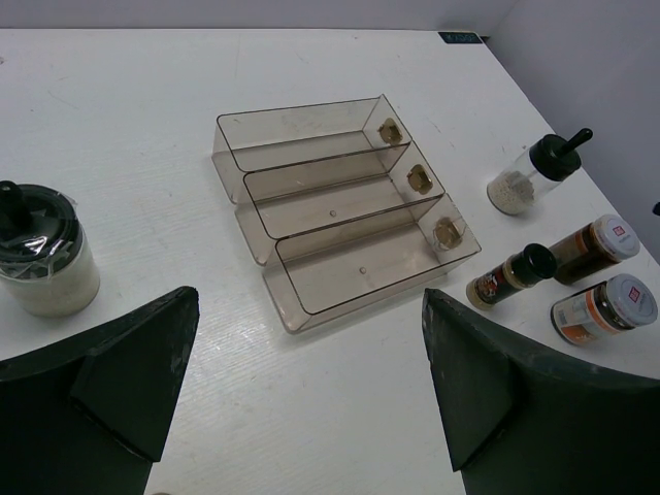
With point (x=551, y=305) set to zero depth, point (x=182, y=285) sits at -15.2 cm.
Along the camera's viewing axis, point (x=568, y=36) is 76.0 cm out.
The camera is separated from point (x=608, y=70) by 71.9 cm.
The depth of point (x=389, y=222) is 48.4 cm.
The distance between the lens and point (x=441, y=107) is 67.1 cm.
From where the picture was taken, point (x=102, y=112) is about 45.1 cm away.
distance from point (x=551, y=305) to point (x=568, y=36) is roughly 55.2 cm
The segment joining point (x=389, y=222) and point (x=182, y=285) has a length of 24.5 cm.
